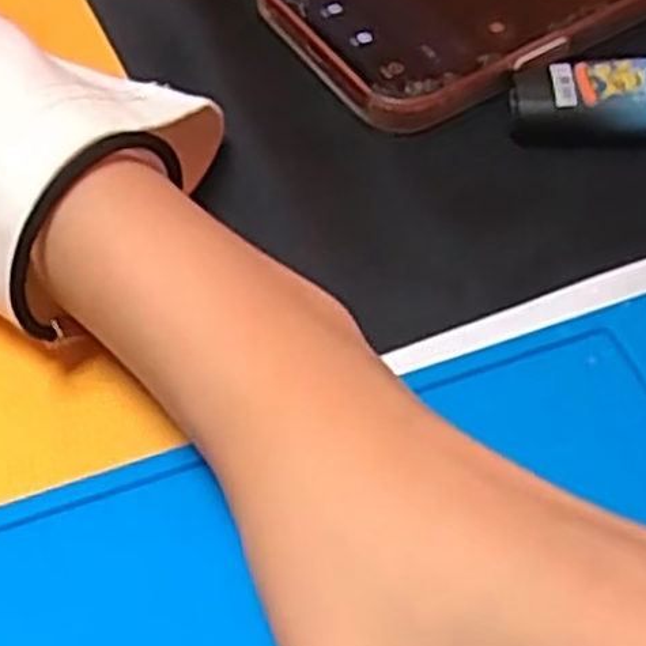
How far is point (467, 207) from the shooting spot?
264mm

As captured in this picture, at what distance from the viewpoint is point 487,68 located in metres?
0.282

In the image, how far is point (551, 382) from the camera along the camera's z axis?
0.233 metres

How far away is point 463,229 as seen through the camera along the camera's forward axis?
259mm

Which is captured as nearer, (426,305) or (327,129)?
(426,305)

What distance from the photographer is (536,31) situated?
291 mm

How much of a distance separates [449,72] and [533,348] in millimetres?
89

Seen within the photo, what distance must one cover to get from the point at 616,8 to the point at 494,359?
12.9 centimetres

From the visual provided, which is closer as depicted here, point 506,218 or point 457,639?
point 457,639

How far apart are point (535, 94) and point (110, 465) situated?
15.4 cm

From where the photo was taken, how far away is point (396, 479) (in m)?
0.164

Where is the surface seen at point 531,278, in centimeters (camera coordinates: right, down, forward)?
(5.2, -1.1, 25.0)

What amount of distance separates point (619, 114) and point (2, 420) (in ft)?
0.602

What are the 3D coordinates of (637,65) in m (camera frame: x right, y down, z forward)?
(0.086, -0.070, 0.279)

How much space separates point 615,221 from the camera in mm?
261

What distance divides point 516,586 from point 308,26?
7.84 inches

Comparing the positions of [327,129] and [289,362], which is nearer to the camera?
[289,362]

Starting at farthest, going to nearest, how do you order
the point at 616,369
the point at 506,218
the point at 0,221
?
the point at 506,218
the point at 616,369
the point at 0,221

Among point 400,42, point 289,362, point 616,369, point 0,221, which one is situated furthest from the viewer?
point 400,42

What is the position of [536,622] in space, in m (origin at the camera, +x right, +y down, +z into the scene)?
(0.031, 0.044, 0.143)

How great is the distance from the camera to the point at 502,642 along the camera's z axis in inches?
5.66

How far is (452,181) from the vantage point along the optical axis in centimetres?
27.0

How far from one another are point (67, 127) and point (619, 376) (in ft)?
0.456
